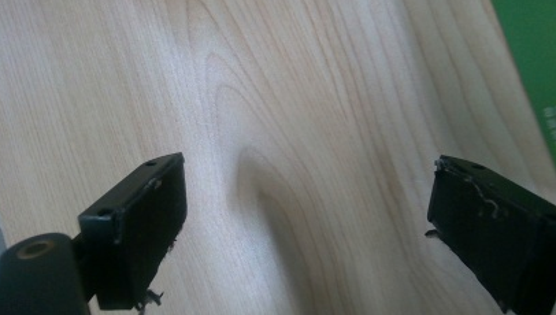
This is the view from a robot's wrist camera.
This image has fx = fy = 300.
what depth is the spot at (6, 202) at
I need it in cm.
Its depth is about 14.3 cm.
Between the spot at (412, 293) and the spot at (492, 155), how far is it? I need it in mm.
It's about 64 mm.
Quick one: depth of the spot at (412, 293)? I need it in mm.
I'd estimate 120 mm.
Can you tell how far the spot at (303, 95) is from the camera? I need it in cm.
Approximately 12.7 cm.
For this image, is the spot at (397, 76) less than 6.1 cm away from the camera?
no
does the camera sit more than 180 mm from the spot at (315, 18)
no
